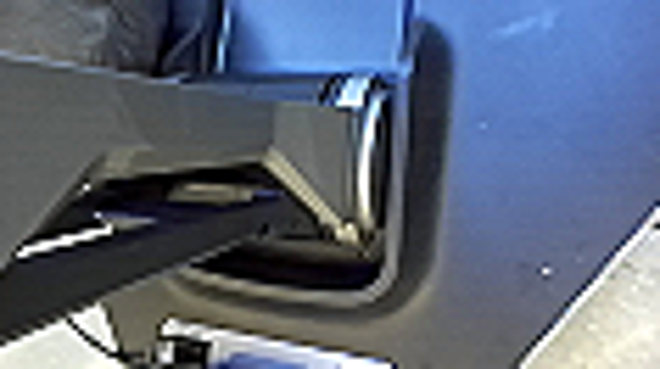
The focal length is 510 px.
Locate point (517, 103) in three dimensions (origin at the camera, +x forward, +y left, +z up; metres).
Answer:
(0.340, -0.124, 0.054)

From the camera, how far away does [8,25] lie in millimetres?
306

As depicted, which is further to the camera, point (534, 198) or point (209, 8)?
point (209, 8)

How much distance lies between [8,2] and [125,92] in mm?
222

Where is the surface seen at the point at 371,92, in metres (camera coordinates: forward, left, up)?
(0.326, -0.027, 0.059)

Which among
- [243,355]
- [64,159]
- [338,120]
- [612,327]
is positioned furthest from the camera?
[612,327]

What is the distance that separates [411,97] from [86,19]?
22.8 cm

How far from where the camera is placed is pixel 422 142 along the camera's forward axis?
330mm

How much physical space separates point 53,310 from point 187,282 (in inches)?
11.48

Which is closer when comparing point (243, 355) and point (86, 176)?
point (86, 176)

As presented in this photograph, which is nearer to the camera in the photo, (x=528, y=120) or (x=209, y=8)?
(x=528, y=120)

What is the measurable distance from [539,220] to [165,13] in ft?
1.149

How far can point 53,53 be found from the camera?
339 mm

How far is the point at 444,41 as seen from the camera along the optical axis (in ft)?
1.116

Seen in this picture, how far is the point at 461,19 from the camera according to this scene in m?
0.345

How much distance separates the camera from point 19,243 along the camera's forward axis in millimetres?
126

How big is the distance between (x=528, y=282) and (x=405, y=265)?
9.7 cm

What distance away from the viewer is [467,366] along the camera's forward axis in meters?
0.361

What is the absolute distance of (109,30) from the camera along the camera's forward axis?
368 mm

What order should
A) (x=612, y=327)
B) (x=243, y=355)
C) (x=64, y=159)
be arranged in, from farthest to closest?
(x=612, y=327) → (x=243, y=355) → (x=64, y=159)

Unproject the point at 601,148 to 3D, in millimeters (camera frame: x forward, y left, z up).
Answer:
(347, -183, 24)

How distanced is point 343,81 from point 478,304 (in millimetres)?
171

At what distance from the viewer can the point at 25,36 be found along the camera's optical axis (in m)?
0.317
